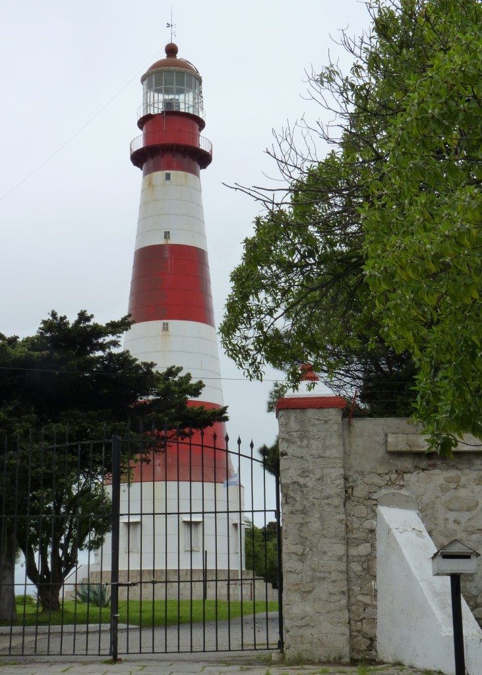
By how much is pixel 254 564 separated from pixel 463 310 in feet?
9.93

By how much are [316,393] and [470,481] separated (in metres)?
1.64

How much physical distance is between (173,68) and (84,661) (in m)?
22.8

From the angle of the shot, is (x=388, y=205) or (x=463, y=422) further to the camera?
(x=388, y=205)

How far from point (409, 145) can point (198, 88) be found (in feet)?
77.2

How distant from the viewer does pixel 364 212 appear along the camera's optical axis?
6332 mm

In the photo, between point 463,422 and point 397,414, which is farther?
point 397,414

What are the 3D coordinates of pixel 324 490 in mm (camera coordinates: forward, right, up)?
(7312, 770, -1415)

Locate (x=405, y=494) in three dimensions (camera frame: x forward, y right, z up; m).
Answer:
(7.31, 1.52, -1.45)

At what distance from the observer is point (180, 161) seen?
83.5 ft

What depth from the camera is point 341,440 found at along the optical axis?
7.41 metres

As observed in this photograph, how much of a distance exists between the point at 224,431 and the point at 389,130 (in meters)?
17.6

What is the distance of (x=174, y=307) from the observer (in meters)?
23.5

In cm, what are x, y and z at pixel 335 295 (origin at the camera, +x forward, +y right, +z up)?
(990, 119, 53)

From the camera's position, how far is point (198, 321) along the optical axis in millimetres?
23844

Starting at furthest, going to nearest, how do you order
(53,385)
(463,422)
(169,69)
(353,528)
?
(169,69) → (53,385) → (353,528) → (463,422)

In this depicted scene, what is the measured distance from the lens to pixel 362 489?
289 inches

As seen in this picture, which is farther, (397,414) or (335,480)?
(397,414)

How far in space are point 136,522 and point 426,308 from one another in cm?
1621

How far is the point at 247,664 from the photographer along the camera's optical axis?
7.24 m

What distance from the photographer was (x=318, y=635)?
7.02 meters

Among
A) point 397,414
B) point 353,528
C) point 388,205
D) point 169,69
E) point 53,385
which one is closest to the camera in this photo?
point 388,205

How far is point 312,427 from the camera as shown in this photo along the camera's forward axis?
24.5ft
